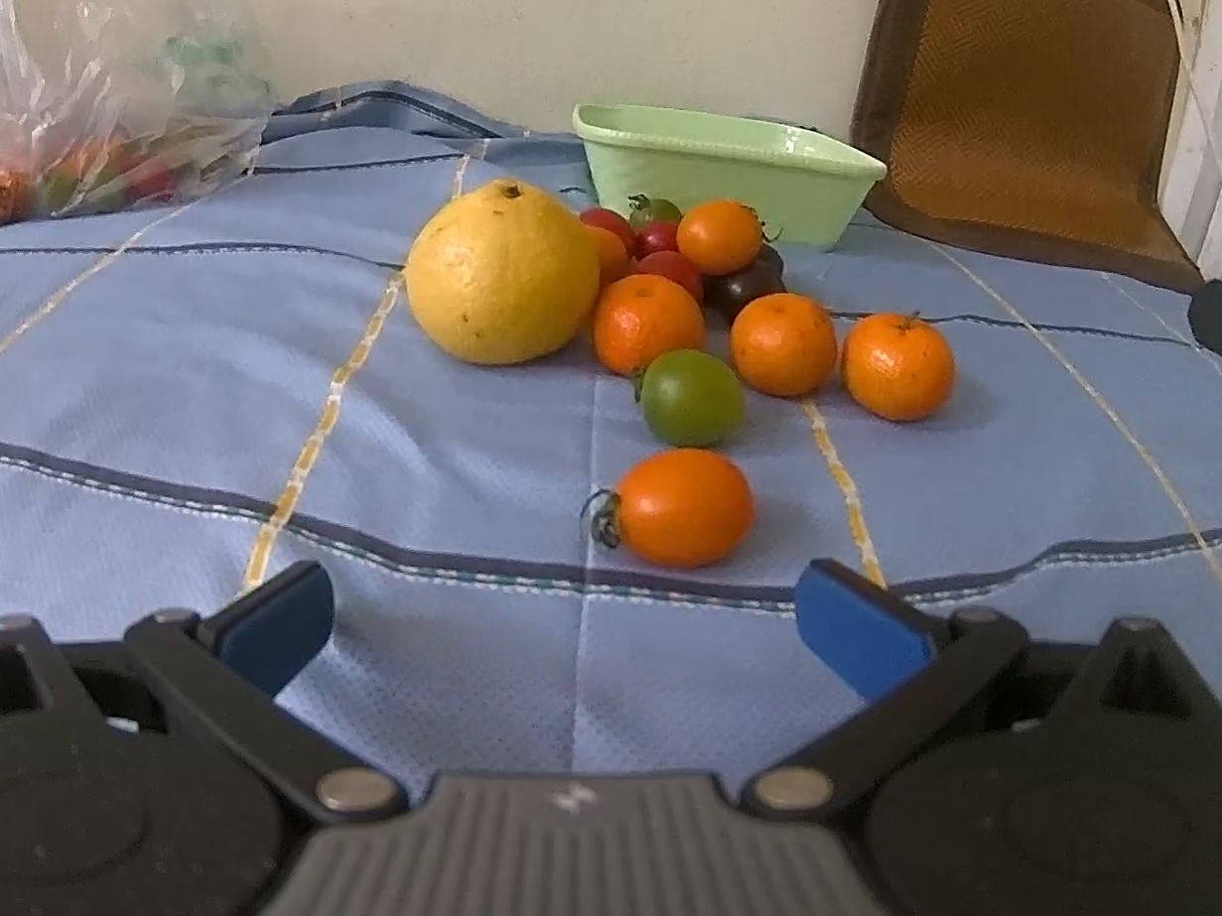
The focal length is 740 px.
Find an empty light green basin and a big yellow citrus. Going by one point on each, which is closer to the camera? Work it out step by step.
Empty light green basin: pixel (725, 167), depth ≈ 35.9 cm
Big yellow citrus: pixel (501, 274), depth ≈ 23.0 cm
Compare the depths: 23.0 < 35.9
Closer to the camera: big yellow citrus
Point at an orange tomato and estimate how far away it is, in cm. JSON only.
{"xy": [682, 505], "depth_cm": 17.2}
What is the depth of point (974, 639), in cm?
8.5
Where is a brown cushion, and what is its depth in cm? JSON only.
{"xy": [1023, 72], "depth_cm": 50.5}
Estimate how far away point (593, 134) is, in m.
0.36
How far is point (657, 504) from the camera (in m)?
0.17
